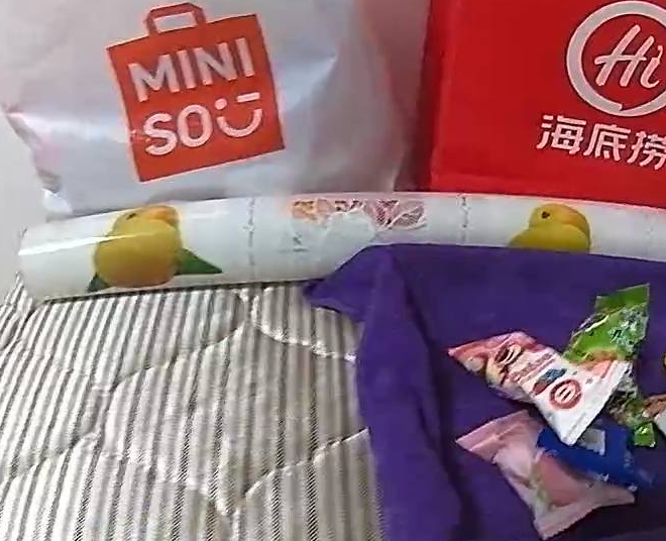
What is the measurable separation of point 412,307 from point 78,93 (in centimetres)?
23.4

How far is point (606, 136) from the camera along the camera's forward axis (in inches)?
15.29

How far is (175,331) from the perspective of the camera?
0.357 meters

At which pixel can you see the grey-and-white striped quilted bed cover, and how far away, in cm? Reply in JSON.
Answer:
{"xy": [156, 522], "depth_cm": 25.4}

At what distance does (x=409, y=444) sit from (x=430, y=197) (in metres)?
0.172

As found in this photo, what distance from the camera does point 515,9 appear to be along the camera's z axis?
339 mm

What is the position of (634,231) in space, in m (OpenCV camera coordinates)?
(0.188, -0.033, 0.365)

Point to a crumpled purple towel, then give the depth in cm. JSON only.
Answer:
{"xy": [411, 380], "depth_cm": 27.5}

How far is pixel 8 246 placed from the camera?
548 millimetres

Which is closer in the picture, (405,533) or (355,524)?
(405,533)

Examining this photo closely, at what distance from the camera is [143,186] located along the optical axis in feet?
1.203

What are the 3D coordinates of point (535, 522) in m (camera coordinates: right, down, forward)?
(0.079, 0.097, 0.220)

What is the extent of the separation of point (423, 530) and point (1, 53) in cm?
35.1

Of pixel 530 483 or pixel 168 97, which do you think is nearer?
pixel 530 483

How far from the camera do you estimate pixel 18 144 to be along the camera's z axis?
1.609 ft

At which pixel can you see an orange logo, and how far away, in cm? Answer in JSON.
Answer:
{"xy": [177, 27], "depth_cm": 31.7}

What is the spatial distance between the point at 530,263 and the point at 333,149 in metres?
0.137

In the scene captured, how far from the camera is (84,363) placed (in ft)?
1.106

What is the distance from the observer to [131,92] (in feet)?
1.121

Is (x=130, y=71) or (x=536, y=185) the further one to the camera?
(x=536, y=185)
